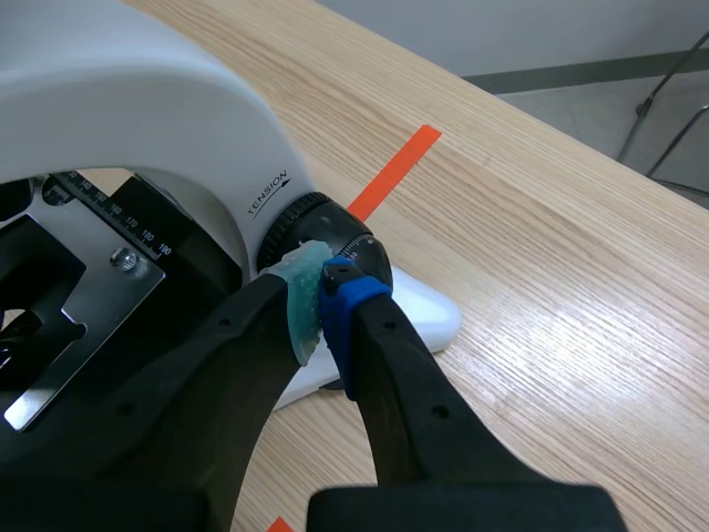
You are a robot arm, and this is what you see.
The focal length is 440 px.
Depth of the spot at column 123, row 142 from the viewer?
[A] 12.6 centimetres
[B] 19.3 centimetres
A

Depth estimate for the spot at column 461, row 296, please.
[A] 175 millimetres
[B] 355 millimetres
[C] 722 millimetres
B

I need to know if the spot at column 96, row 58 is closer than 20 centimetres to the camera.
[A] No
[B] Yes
B

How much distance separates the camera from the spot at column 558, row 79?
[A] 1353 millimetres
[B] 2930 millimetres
A

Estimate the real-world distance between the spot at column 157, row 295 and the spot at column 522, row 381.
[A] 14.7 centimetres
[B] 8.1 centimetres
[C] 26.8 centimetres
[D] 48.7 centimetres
C

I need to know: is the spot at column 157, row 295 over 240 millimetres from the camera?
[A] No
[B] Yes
A

